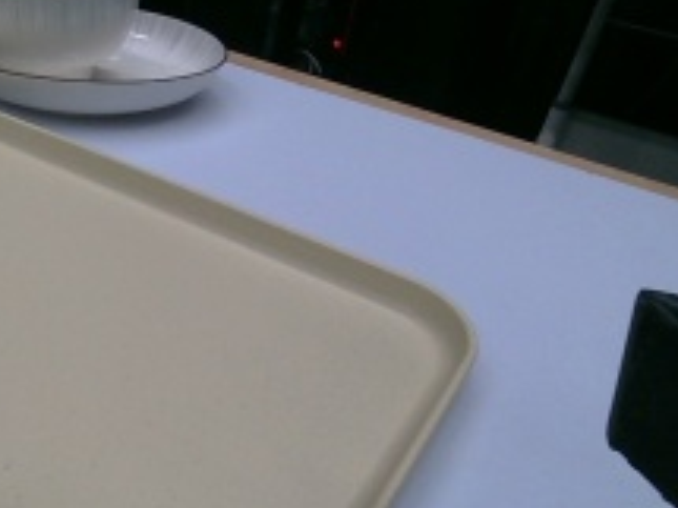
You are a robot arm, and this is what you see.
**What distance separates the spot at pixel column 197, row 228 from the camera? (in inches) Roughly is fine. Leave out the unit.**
11

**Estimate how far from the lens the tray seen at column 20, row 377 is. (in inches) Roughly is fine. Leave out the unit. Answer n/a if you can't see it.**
8

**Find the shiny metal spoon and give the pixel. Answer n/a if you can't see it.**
n/a

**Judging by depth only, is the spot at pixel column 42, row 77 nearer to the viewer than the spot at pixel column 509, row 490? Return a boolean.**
false

